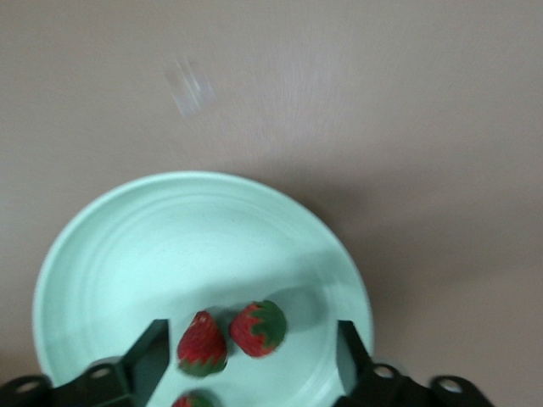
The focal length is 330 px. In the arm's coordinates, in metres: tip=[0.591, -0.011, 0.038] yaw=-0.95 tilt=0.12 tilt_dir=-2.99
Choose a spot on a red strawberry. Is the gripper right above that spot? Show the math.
Red strawberry: pixel (259, 326)
Going straight down, the gripper lands at: (259, 302)
Offset right in the image ≈ 0.001 m
Offset up in the image ≈ -0.009 m
Image right, in the arm's axes = (cos(yaw), sin(yaw)) = (cos(-0.95), sin(-0.95)) = (0.582, -0.813)
Image up, in the arm's axes = (-sin(yaw), cos(yaw)) = (0.813, 0.582)
Move = offset right × image right + offset up × image up = 0.001 × (0.582, -0.813) + (-0.009) × (0.813, 0.582) = (-0.007, -0.006) m
Goal = tip + move = (0.591, -0.011) + (-0.007, -0.006) = (0.584, -0.017) m
Length of the move = √((-0.007)² + (-0.006)²) = 0.009 m
Lined up (within 0.02 m)? 0.009 < 0.02, so yes
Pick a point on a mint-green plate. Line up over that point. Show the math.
Mint-green plate: pixel (174, 245)
Going straight down, the gripper lands at: (259, 302)
Offset right in the image ≈ -0.053 m
Offset up in the image ≈ 0.031 m
Image right, in the arm's axes = (cos(yaw), sin(yaw)) = (cos(-0.95), sin(-0.95)) = (0.582, -0.813)
Image up, in the arm's axes = (-sin(yaw), cos(yaw)) = (0.813, 0.582)
Move = offset right × image right + offset up × image up = -0.053 × (0.582, -0.813) + 0.031 × (0.813, 0.582) = (-0.006, 0.061) m
Goal = tip + move = (0.591, -0.011) + (-0.006, 0.061) = (0.585, 0.050) m
Length of the move = √((-0.006)² + 0.061²) = 0.061 m
Lined up already (within 0.02 m)? 0.061 ≥ 0.02, so no
